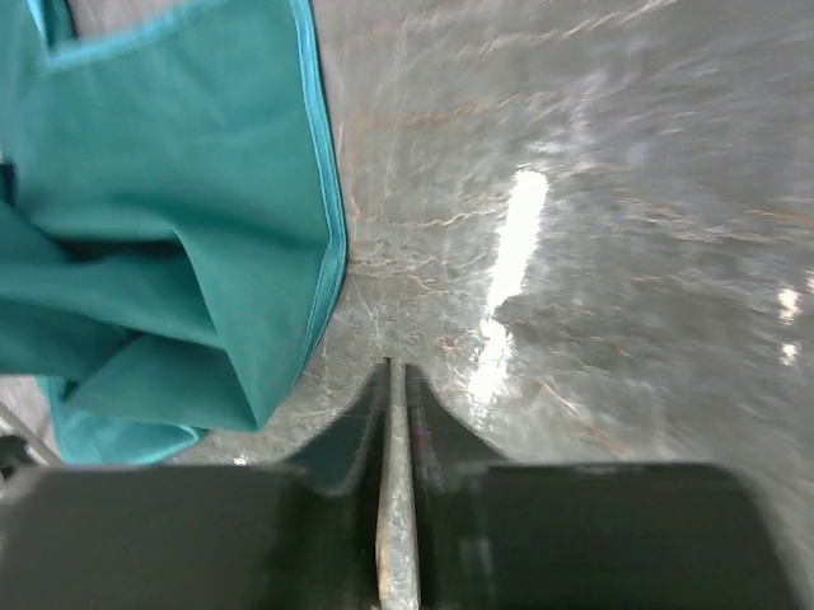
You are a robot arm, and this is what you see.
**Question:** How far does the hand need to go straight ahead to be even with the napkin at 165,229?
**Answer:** 94 mm

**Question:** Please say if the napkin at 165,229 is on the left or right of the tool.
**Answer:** Left

